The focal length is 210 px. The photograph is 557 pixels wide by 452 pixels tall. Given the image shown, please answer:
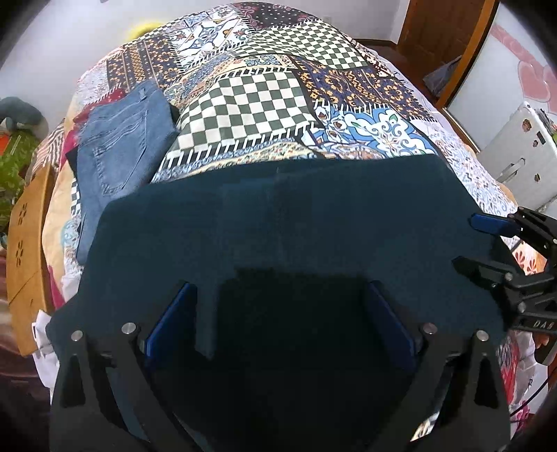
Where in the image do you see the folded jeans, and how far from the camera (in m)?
[122, 138], 0.253 m

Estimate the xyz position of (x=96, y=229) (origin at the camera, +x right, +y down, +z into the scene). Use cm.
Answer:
(-17.9, 0.5, 15.4)

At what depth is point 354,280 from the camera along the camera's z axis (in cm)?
11.5

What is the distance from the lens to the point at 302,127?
0.23 metres

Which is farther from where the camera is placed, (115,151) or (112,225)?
(115,151)

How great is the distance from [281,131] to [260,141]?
2.9 centimetres

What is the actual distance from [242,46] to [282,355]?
0.42m

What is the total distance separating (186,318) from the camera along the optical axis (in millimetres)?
95

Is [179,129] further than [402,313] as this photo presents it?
Yes

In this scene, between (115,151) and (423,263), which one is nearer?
(423,263)

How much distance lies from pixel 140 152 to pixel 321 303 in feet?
0.88

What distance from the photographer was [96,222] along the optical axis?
216 mm

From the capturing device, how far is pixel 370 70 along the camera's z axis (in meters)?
0.32

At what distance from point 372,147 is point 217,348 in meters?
0.26

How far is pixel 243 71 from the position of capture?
223 millimetres

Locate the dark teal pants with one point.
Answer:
[278, 216]

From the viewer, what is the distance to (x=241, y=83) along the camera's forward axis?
0.22m

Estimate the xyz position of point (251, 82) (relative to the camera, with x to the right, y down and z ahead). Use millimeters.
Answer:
(-34, -177, 223)

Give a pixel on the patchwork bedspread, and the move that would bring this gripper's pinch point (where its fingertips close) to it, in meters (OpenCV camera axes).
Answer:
[251,101], offset (-0.033, -0.182, 0.094)

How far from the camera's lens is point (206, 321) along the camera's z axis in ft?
0.35
